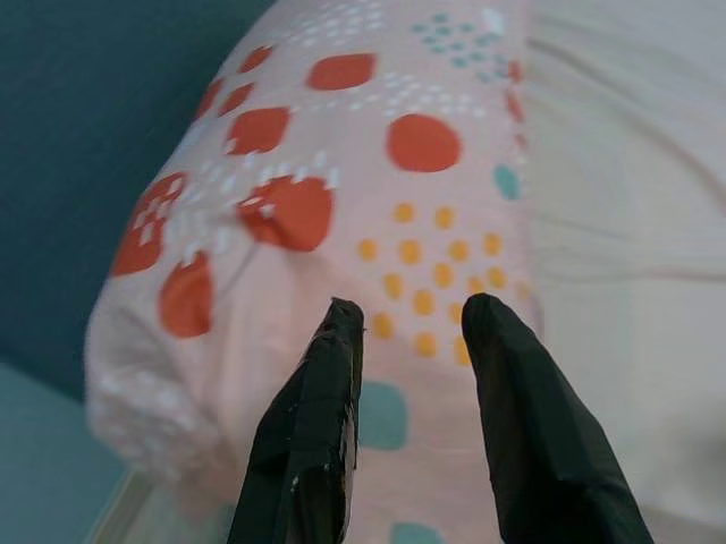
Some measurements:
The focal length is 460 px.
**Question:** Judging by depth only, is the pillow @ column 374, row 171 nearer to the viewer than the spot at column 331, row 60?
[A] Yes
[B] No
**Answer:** [A]

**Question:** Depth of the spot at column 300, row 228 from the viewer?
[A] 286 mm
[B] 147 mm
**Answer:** [A]

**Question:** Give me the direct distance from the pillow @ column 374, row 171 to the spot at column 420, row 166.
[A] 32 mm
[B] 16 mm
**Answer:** [A]

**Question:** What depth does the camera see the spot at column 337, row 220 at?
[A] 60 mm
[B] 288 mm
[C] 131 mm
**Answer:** [B]

